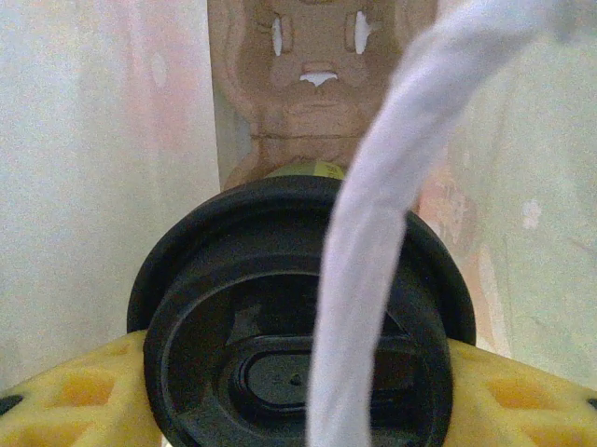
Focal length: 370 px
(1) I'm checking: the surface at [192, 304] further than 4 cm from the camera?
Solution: Yep
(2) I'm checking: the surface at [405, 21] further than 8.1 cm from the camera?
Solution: Yep
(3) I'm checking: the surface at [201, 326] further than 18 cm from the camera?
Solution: Nope
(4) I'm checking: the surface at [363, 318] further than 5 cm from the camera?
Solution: Yep
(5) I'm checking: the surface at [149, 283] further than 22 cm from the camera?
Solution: Nope
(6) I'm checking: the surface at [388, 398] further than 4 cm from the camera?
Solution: Yep
